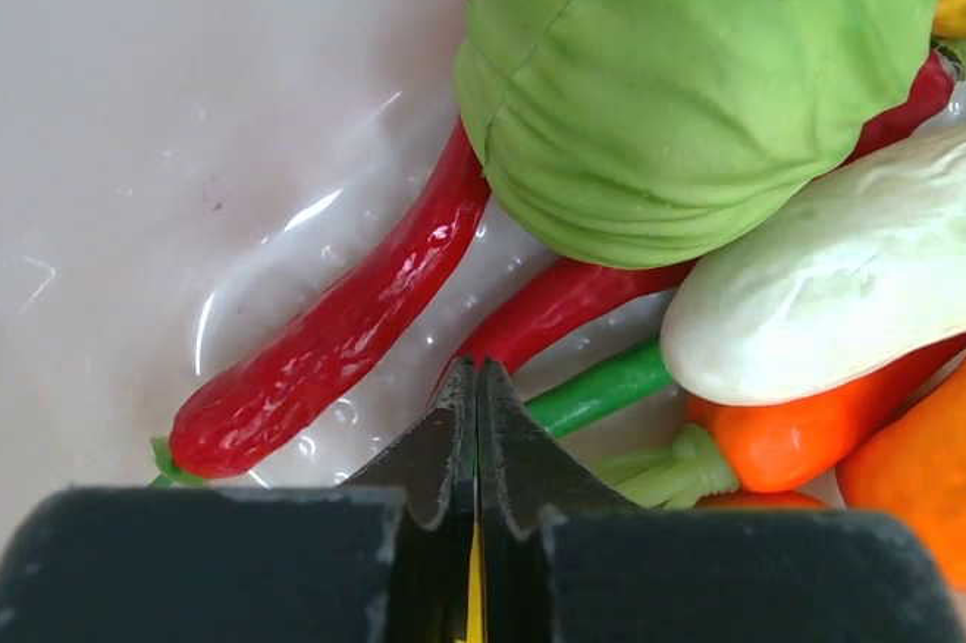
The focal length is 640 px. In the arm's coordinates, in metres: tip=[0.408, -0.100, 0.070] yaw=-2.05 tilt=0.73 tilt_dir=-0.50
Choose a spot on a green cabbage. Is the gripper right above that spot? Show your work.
Green cabbage: at (681, 66)
Where the gripper would land: (475, 331)
Offset right in the image: about 0.031 m
Offset up in the image: about 0.062 m
Image right, in the arm's axes = (cos(yaw), sin(yaw)) = (cos(-2.05), sin(-2.05)) = (-0.461, -0.887)
Image up, in the arm's axes = (-sin(yaw), cos(yaw)) = (0.887, -0.461)
Move = offset right * image right + offset up * image up = 0.031 * (-0.461, -0.887) + 0.062 * (0.887, -0.461) = (0.041, -0.056) m
Target = tip + move = (0.408, -0.100) + (0.041, -0.056) = (0.449, -0.156) m
Length of the move = sqrt(0.041^2 + (-0.056)^2) = 0.069 m
Lined up (within 0.02 m)? 0.069 >= 0.02, so no
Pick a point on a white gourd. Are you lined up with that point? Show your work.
White gourd: at (932, 242)
Where the gripper would land: (475, 331)
Offset right in the image: about 0.100 m
Offset up in the image: about 0.033 m
Image right, in the arm's axes = (cos(yaw), sin(yaw)) = (cos(-2.05), sin(-2.05)) = (-0.461, -0.887)
Image up, in the arm's axes = (-sin(yaw), cos(yaw)) = (0.887, -0.461)
Move = offset right * image right + offset up * image up = 0.100 * (-0.461, -0.887) + 0.033 * (0.887, -0.461) = (-0.017, -0.104) m
Target = tip + move = (0.408, -0.100) + (-0.017, -0.104) = (0.391, -0.204) m
Length of the move = sqrt((-0.017)^2 + (-0.104)^2) = 0.105 m
Lined up (within 0.02 m)? 0.105 >= 0.02, so no
